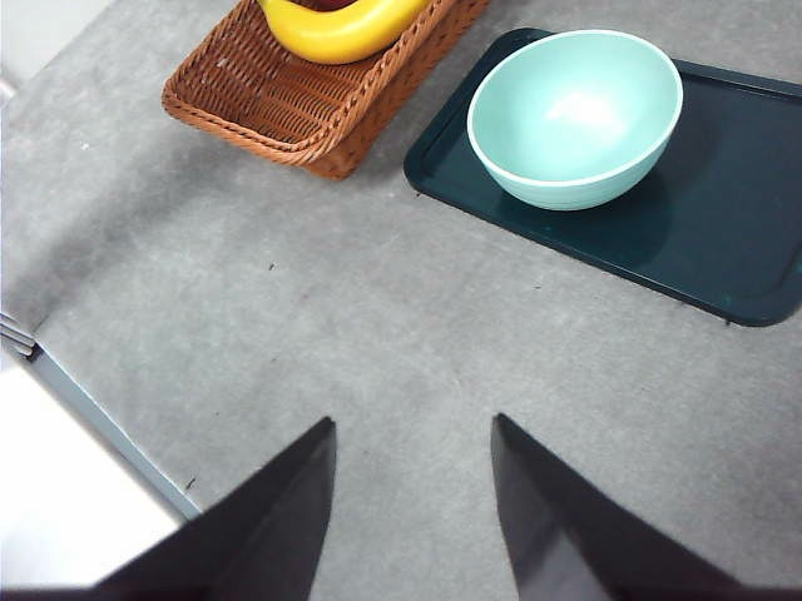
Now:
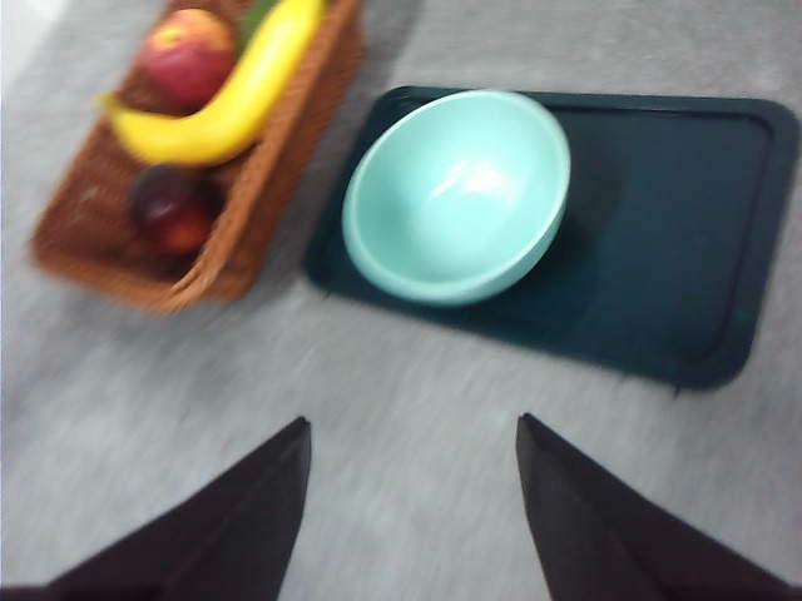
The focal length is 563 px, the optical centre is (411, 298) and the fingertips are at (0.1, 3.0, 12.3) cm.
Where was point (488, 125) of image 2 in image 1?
[610, 63]
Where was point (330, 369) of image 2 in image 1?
[411, 252]
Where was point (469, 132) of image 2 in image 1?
[590, 67]
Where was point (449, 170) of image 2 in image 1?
[564, 99]
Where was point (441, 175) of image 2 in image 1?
[555, 102]
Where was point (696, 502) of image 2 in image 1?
[724, 413]
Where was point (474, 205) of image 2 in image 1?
[577, 136]
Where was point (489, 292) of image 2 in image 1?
[581, 202]
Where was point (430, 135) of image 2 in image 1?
[554, 63]
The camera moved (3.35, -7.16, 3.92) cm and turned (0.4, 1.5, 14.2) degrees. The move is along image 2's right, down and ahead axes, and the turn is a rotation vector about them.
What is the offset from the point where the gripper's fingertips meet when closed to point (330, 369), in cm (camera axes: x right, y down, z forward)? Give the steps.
In image 1: (411, 252)
Lens distortion: small
Corrected for the turn = (411, 252) rotated by (-0.4, -1.5, -14.2) degrees = (386, 259)
Parallax in y = 259 - 369 = -110 px
Pixels from centre = 259 - 298 = -39 px
Depth = (focal length · move down - pixels from centre · move ahead) / parallax = (563 · (-7.16) - (-39) · 3.92) / (-110) = (-4031.08 - (-152.88)) / (-110) = -3878.2 / (-110) = 35.3 cm
Right of the camera = (x - centre x) · depth / focal length = (330 - 411) · 35.3 / 563 = -5.1 cm
Down from the camera = (y - centre y) · depth / focal length = (369 - 298) · 35.3 / 563 = 4.5 cm
Offset = (right, down, depth) - fingertips = (-5.1, 4.5, 35.3) - (0.1, 3.0, 12.3) = (-5.2, 1.5, 23.0) cm
Would closing now pinch that exact spot? no
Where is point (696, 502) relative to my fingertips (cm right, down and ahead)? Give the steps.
In image 1: (724, 413)
Lens distortion: small
Corrected for the turn = (724, 413) rotated by (-0.4, -1.5, -14.2) degrees = (724, 338)
Parallax in y = 338 - 502 = -164 px
Pixels from centre = 338 - 298 = 40 px
Depth = (focal length · move down - pixels from centre · move ahead) / parallax = (563 · (-7.16) - 40 · 3.92) / (-164) = (-4031.08 - 156.8) / (-164) = -4187.88 / (-164) = 25.5 cm
Right of the camera = (x - centre x) · depth / focal length = (696 - 411) · 25.5 / 563 = 12.9 cm
Down from the camera = (y - centre y) · depth / focal length = (502 - 298) · 25.5 / 563 = 9.2 cm
Offset = (right, down, depth) - fingertips = (12.9, 9.2, 25.5) - (0.1, 3.0, 12.3) = (12.8, 6.2, 13.2) cm
Would closing now pinch that exact spot? no
